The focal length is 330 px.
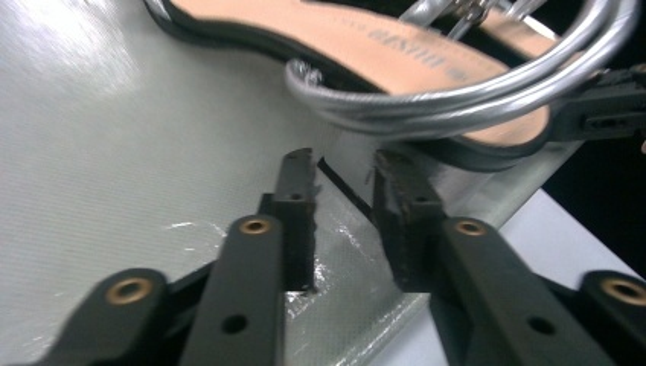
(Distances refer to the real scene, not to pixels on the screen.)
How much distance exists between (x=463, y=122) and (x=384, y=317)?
23.6cm

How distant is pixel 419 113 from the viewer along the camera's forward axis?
102 millimetres

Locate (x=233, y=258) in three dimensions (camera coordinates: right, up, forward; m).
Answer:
(-0.018, -0.015, 0.067)

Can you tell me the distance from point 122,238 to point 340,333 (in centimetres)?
19.4

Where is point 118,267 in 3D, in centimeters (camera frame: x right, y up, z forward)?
(-15.9, -6.5, 25.5)

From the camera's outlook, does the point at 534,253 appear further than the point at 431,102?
Yes

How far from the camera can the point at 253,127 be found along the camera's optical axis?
371mm

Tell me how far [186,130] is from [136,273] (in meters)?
0.306

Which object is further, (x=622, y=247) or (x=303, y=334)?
(x=622, y=247)

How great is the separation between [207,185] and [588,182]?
0.517 m

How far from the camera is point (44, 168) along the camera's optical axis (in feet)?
0.907

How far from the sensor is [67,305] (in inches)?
9.16

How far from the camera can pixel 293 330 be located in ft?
0.865

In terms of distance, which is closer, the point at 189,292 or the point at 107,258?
the point at 189,292

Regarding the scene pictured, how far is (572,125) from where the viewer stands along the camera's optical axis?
0.147 m

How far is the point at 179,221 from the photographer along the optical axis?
28.9 centimetres

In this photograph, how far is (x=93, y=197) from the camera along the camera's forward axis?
0.278 meters
